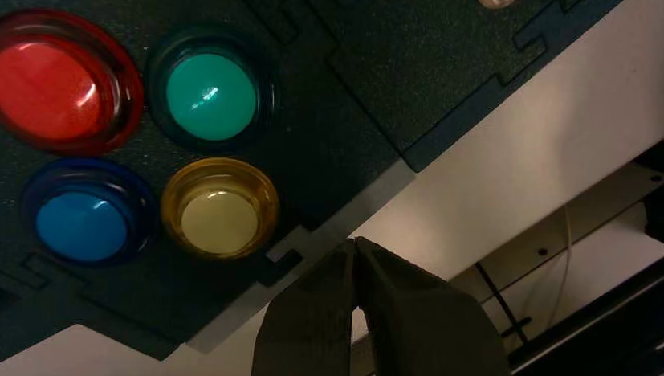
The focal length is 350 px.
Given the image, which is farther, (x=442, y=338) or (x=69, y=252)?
(x=69, y=252)

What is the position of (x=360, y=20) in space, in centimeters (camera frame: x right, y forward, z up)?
(0.8, 9.1, 4.4)

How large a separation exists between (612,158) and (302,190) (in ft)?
0.799

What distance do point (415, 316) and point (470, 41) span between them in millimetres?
77

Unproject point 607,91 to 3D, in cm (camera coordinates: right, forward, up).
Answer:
(17.3, 21.7, 6.1)

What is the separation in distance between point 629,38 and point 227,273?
0.257 metres

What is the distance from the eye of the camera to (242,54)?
0.085 metres

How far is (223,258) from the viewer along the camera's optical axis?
4.19 inches

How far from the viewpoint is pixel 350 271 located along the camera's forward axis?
10.3cm

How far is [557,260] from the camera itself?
15.07 inches

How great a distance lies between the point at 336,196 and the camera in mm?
112

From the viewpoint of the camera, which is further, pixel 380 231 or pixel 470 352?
pixel 380 231

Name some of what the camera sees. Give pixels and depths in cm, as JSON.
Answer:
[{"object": "coloured buttons", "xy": [208, 97], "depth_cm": 8.6}]

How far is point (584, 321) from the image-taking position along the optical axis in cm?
28.9

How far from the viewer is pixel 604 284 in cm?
40.1

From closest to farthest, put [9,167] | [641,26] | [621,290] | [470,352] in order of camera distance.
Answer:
[470,352] < [9,167] < [641,26] < [621,290]

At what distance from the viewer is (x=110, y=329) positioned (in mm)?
115

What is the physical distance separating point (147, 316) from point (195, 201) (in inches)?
2.03
